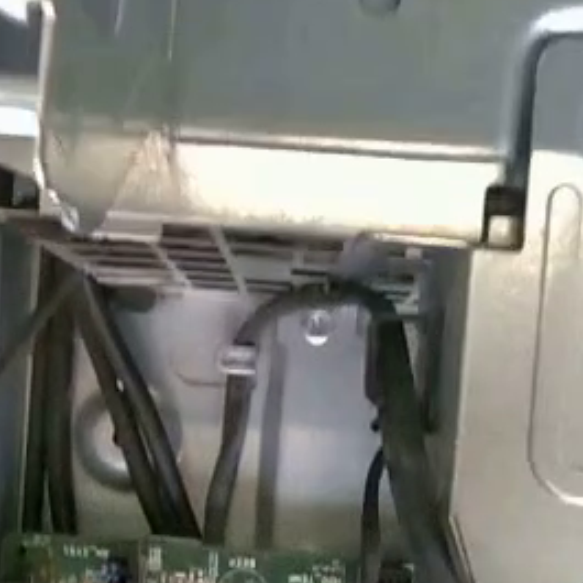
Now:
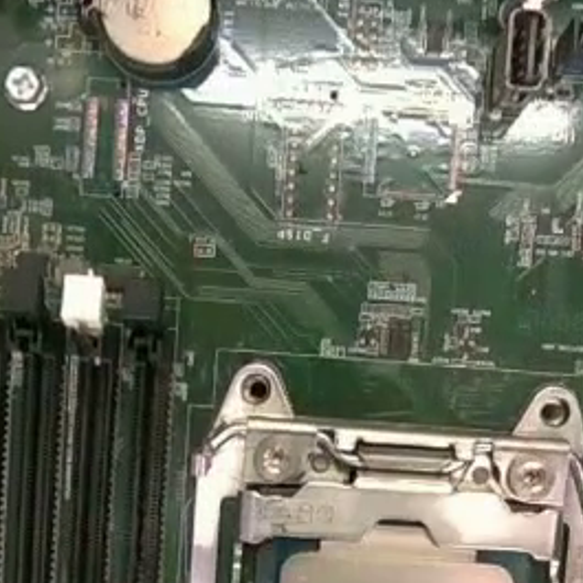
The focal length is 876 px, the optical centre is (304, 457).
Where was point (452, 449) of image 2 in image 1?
out of view
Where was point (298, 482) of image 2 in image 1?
out of view
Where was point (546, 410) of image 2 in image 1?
out of view
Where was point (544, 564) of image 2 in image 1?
out of view
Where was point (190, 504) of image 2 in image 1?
out of view
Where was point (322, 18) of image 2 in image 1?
out of view
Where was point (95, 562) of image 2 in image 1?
out of view
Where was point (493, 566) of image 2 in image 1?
out of view
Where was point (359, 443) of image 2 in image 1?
out of view
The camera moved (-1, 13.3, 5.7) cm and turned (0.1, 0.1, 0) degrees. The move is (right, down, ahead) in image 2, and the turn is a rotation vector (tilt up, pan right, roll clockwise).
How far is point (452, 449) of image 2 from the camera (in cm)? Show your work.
Match in image 1: out of view, so can't triangulate
Estimated depth ≈ 16.1 cm
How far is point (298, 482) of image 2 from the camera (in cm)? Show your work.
Match in image 1: out of view, so can't triangulate
Estimated depth ≈ 16.1 cm
